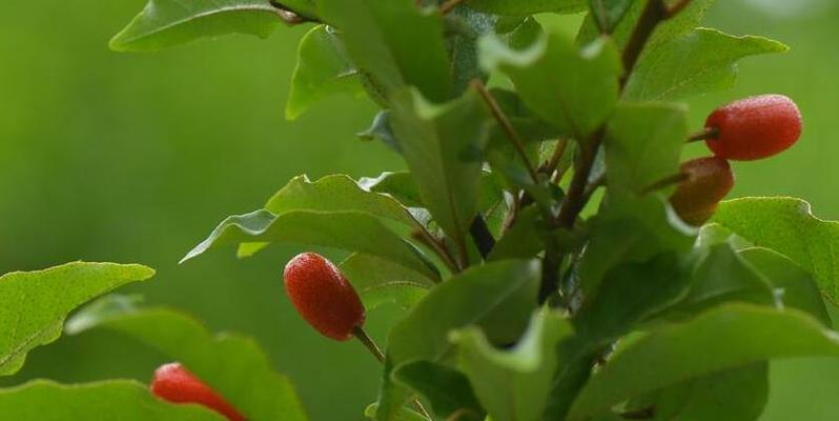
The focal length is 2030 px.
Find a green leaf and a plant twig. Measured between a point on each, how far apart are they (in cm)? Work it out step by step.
Green leaf: at (320, 236), depth ≈ 32.0 cm
Plant twig: at (506, 127), depth ≈ 29.7 cm
Difference across the image ≈ 3.3 cm
Depth difference = 32.0 - 29.7 = 2.3 cm
Distance = √(difference across the image² + depth difference²) = √(3.3² + 2.3²) = 4.0 cm
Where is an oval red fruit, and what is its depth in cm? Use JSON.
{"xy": [754, 127], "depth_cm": 32.4}
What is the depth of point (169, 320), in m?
0.27
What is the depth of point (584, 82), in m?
0.28
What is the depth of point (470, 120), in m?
0.29
